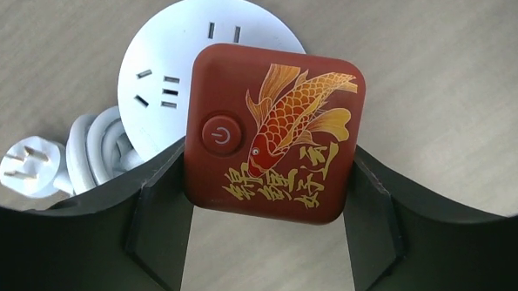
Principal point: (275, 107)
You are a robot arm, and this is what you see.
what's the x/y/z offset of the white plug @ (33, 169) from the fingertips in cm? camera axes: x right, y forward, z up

(-14.6, 5.9, -2.0)

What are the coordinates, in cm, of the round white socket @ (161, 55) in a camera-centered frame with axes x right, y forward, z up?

(-6.0, 17.8, 2.7)

